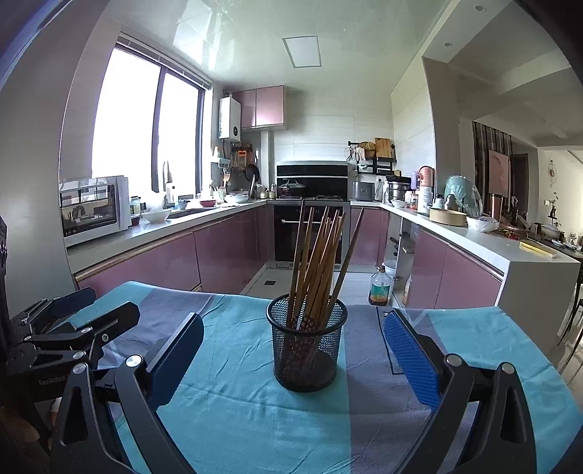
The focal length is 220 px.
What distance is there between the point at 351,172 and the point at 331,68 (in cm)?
130.4

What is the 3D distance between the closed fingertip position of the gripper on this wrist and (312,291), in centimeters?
14.2

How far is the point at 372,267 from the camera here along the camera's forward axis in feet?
7.783

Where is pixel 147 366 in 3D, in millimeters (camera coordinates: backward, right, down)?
(-61, -53, 42)

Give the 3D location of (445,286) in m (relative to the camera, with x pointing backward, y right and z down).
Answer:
(-0.813, 0.669, 0.149)

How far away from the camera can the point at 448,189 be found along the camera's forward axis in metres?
1.300

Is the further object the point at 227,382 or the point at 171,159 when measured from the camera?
the point at 171,159

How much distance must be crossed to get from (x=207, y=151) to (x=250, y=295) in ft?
5.211

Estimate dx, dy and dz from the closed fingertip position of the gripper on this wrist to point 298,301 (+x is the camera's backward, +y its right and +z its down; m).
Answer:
(-0.139, 0.006, 0.023)

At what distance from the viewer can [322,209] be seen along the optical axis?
2294 mm

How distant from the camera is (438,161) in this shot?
1.364 m

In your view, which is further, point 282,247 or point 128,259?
point 282,247

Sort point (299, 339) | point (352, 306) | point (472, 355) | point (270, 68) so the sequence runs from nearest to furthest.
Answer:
point (299, 339) < point (472, 355) < point (352, 306) < point (270, 68)

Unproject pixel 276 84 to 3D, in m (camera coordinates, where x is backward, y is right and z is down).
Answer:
(-2.175, -0.199, -2.052)

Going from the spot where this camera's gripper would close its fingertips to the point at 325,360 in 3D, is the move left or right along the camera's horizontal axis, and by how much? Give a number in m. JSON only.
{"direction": "right", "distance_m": 0.034}

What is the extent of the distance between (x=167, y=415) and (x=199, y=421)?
4.0 centimetres

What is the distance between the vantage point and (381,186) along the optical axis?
2529 millimetres

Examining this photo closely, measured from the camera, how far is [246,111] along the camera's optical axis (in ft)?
7.761

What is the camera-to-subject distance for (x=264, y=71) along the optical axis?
1.832m

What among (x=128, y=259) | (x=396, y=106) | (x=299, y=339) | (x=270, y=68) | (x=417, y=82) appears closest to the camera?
(x=299, y=339)

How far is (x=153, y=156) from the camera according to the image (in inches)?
57.46

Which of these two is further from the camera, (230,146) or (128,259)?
(230,146)

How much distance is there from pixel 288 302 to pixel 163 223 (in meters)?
0.972

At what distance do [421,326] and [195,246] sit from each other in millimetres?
1114

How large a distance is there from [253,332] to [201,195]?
7.292 ft

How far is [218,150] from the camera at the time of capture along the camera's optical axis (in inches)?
86.47

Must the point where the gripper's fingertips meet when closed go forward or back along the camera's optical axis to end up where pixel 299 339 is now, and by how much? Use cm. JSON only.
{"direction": "forward", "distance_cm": 7.8}
